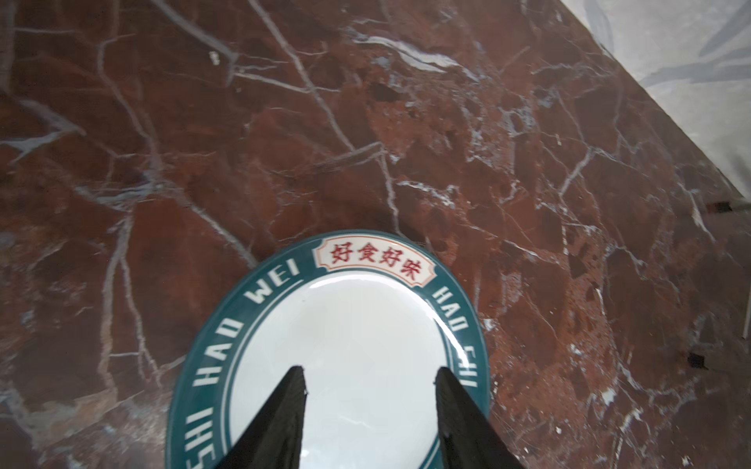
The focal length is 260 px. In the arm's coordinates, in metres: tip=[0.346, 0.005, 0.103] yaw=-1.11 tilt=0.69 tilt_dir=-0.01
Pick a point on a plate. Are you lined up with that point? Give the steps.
Plate: at (353, 306)
Spot straight below the gripper: (325, 333)
Error right in the picture ≈ 0.019 m
Error up in the picture ≈ 0.016 m
Picture right, in the arm's axes = (cos(yaw), sin(yaw)) = (cos(-1.11), sin(-1.11)) = (0.445, -0.896)
Picture up, in the arm's axes = (-sin(yaw), cos(yaw)) = (0.896, 0.445)
Move = error right × picture right + error up × picture up = 0.019 × (0.445, -0.896) + 0.016 × (0.896, 0.445) = (0.023, -0.010) m
New position = tip + move = (0.346, 0.005) + (0.023, -0.010) = (0.369, -0.005) m
Distance to move = √(0.023² + (-0.010)²) = 0.025 m
Lined up (within 0.02 m)? 0.025 ≥ 0.02, so no
